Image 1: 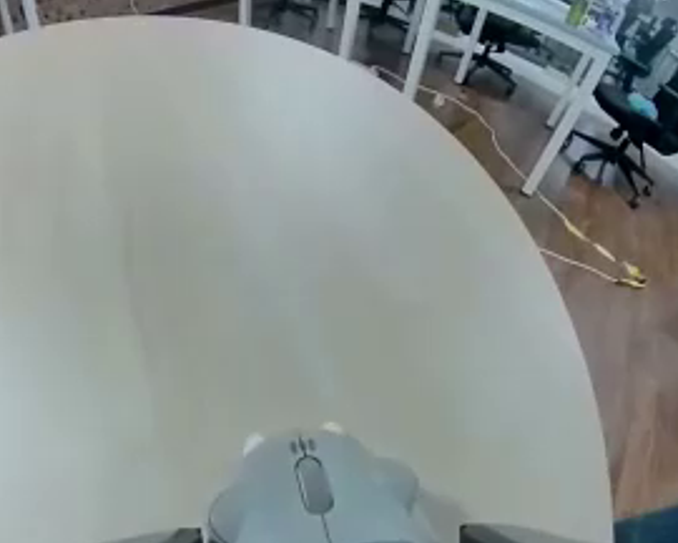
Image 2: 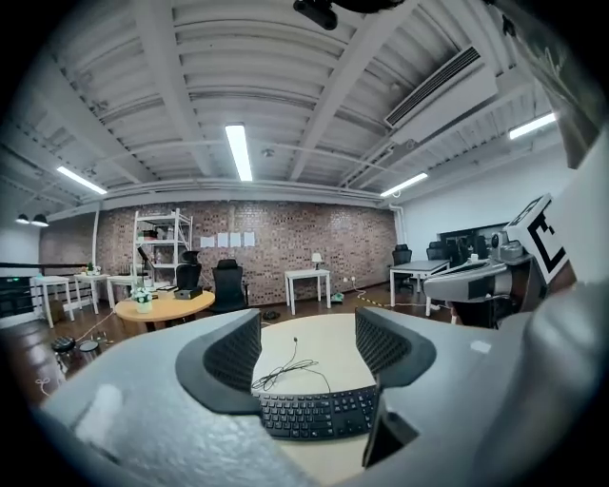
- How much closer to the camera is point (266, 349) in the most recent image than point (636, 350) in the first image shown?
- 70.7 centimeters.
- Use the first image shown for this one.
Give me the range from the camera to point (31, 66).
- 33.7 centimeters.
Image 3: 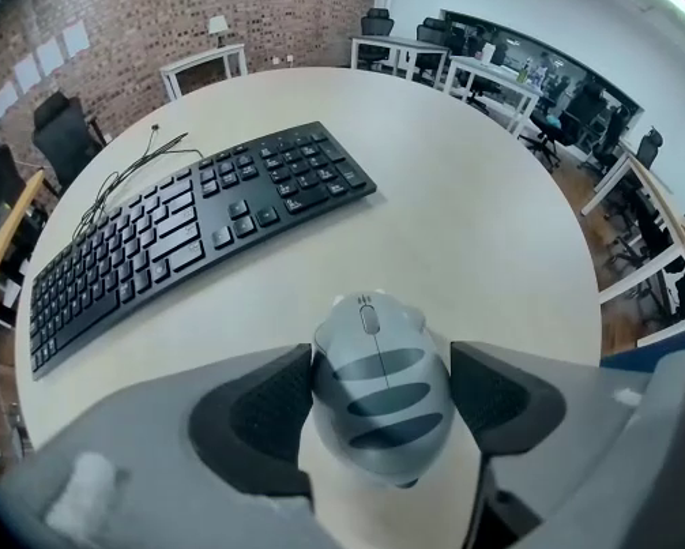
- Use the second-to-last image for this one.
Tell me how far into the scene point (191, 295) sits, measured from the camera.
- 108.7 centimeters.
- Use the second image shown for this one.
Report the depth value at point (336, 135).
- 198.9 centimeters.
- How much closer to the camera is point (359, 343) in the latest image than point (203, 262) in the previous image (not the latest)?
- 243.7 centimeters.
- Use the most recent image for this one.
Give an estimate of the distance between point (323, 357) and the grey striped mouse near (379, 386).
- 2.6 centimeters.
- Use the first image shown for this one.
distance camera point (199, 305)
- 16.0 centimeters.
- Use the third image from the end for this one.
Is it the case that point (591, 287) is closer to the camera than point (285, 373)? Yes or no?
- No.
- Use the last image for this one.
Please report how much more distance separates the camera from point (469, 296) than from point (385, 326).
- 5.9 centimeters.
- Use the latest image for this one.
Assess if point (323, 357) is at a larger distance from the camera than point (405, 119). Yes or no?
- No.
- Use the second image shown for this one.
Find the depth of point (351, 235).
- 369.6 centimeters.
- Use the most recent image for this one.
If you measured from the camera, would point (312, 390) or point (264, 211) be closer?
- Point (312, 390).
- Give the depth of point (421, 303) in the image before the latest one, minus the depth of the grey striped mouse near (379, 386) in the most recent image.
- 206.1 centimeters.
